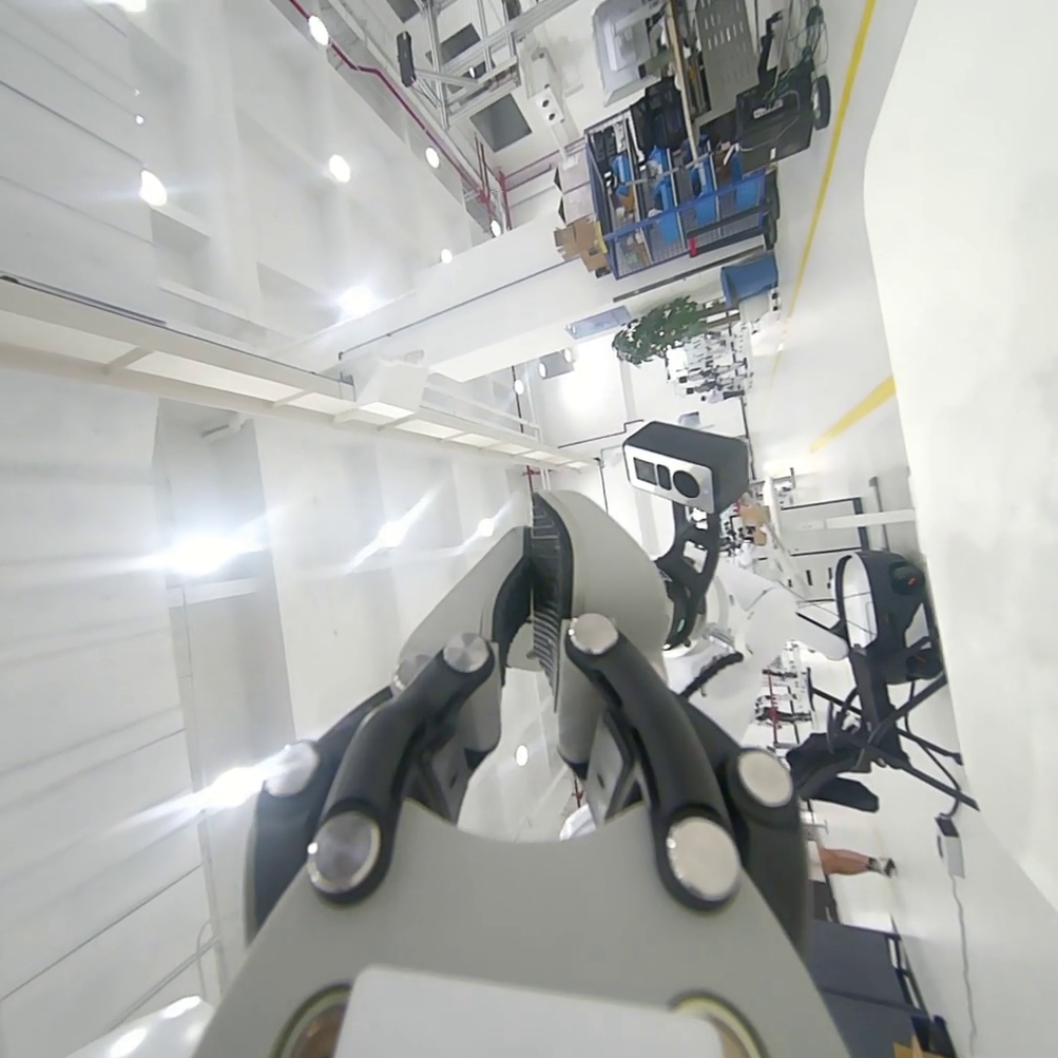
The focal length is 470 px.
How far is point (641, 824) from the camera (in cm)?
6.5
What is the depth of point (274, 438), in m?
5.059
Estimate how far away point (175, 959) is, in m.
3.622
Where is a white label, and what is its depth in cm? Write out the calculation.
Location: (424, 1042)
Endpoints: (340, 1040), (718, 1040)
Apparent size = 718 - 340 = 378 px
True size ≈ 3.7 cm
Distance = focal length · true size / apparent size = 470 · 3.7 / 378 = 4.6 cm
